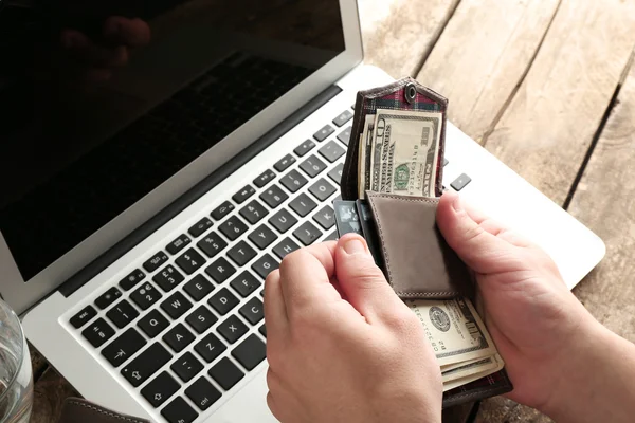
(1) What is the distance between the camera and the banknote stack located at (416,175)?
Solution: 66.9cm from the camera.
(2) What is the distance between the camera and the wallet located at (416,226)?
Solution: 64.4cm from the camera.
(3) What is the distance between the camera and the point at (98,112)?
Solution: 62.1cm from the camera.
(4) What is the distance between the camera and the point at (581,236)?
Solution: 69.4cm from the camera.
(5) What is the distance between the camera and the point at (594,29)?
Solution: 81.0cm from the camera.
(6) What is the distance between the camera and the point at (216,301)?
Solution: 65.4cm from the camera.
